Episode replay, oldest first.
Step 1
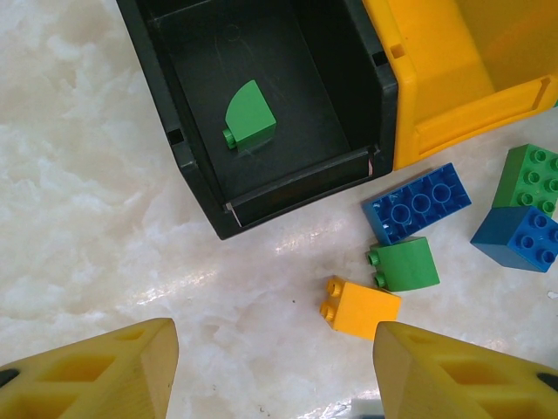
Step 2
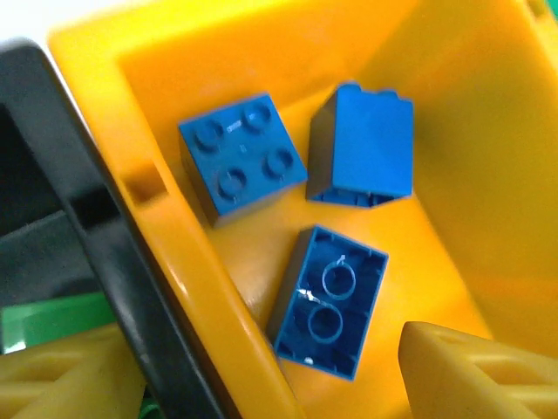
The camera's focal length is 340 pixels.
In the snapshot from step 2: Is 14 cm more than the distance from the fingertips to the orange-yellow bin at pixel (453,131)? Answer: Yes.
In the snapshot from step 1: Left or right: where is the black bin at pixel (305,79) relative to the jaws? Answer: right
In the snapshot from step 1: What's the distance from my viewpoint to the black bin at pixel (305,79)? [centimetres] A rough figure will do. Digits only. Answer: 25
